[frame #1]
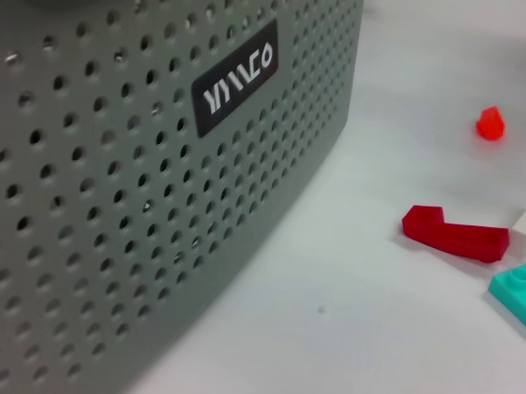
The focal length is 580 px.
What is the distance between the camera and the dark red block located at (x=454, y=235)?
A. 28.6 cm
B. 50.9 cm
A

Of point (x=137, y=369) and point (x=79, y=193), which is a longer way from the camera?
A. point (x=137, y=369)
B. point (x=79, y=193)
A

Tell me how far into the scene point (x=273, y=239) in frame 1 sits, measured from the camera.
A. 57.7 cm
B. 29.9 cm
B

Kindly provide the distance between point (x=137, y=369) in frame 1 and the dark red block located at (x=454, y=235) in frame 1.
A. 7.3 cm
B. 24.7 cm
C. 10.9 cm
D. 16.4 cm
D

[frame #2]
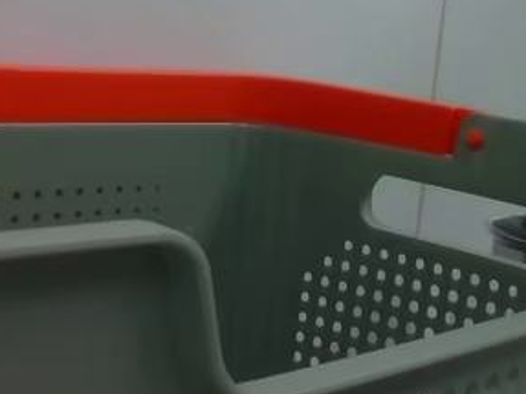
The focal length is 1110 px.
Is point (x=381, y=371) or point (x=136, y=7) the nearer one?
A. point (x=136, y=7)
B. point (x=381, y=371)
B

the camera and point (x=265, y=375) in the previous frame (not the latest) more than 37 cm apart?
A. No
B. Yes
A

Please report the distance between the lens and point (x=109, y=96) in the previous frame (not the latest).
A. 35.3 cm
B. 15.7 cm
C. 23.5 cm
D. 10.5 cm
B

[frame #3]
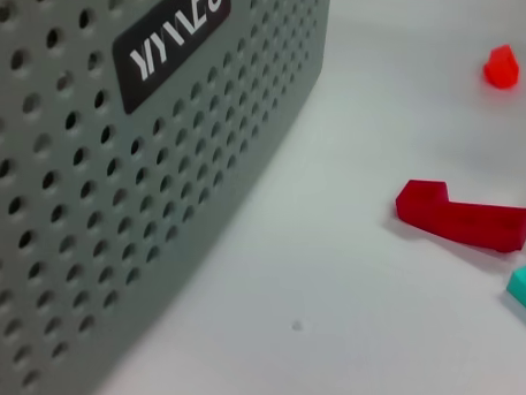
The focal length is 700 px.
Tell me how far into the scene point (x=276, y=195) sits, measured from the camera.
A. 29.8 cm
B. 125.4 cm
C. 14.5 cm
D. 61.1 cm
A

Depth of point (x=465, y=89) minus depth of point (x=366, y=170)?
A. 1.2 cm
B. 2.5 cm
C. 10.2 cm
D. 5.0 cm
D

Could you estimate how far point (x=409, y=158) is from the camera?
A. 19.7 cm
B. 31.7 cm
B

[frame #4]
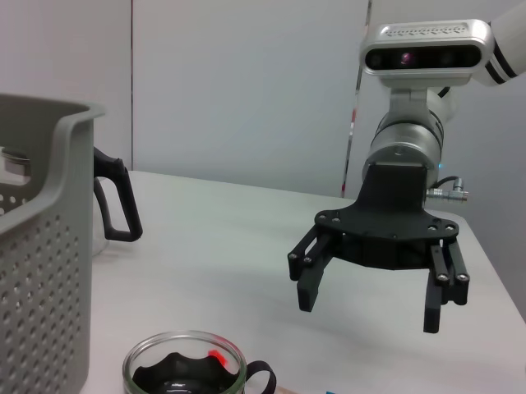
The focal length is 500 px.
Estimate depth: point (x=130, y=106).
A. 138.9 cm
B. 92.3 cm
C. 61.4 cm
B

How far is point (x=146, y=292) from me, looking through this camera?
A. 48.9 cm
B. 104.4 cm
A

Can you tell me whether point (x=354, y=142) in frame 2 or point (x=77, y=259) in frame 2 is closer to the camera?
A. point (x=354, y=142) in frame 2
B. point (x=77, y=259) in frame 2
B

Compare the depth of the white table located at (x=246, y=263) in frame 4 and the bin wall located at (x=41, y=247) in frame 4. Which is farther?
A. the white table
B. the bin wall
A

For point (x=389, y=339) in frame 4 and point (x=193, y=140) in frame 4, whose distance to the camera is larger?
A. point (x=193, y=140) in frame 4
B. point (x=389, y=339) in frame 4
A

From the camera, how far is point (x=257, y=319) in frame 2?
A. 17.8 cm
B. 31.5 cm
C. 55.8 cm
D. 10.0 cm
C

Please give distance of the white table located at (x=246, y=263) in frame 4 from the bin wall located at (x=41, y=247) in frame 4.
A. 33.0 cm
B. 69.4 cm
A

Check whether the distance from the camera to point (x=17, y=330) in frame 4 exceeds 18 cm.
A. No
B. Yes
B

